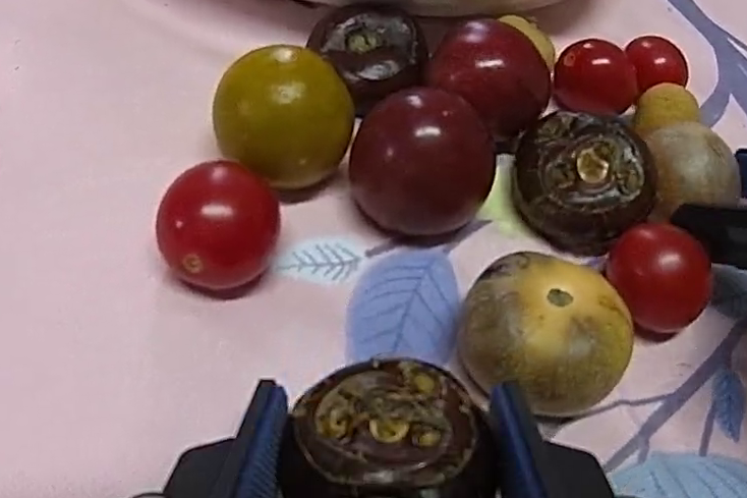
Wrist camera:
Suppose you tipped the photo onto its side so its top edge faced right. Which of the red tomato at [219, 211] or the dark purple fruit at [388, 468] would sit nearer the left edge? the dark purple fruit
Which way should I push the dark purple fruit at [388, 468] to get it closer to the red tomato at [219, 211]: left or right, from the camera's view? left
If an outpainting tool extended the scene outward past the red tomato at [219, 211], away from the dark purple fruit at [388, 468], which border would grow, left or right? left
